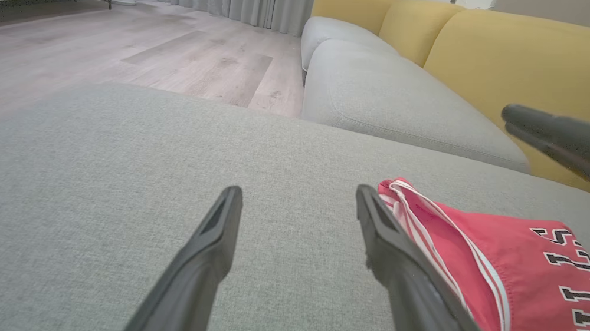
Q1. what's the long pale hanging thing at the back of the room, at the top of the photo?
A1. it looks like a light grey curtain.

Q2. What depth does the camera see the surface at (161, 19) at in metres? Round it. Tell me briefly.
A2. Depth: 2.58 m.

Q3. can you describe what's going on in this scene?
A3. a gripper is held over a grey upholstered surface, with a red fabric item with white trim and lettering lying on the right. behind it there's a sofa, a pale wood-look floor and a curtain at the back.

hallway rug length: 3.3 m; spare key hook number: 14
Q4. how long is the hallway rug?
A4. the hallway rug is 3.3 m long.

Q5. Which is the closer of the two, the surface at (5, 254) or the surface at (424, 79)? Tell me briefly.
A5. The surface at (5, 254) is the nearer one.

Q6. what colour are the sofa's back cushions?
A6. they're a mustard yellow.

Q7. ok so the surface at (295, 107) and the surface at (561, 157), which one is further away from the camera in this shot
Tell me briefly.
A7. The surface at (295, 107), by depth.

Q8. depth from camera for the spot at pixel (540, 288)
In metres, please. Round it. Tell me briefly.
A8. I'd say 0.22 m.

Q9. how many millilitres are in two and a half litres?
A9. there are 2,500 millilitres in two and a half litres.

